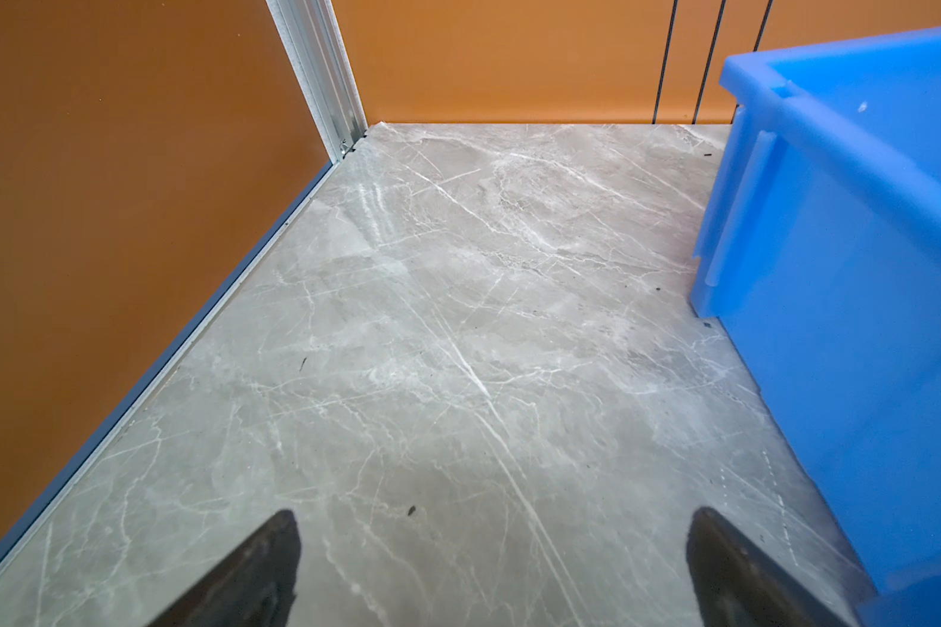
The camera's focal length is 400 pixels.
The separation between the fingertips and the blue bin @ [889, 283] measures 12.5 cm.
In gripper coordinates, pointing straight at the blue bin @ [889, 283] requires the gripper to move up.
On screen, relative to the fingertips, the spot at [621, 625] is lower.
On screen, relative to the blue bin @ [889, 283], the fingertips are lower.
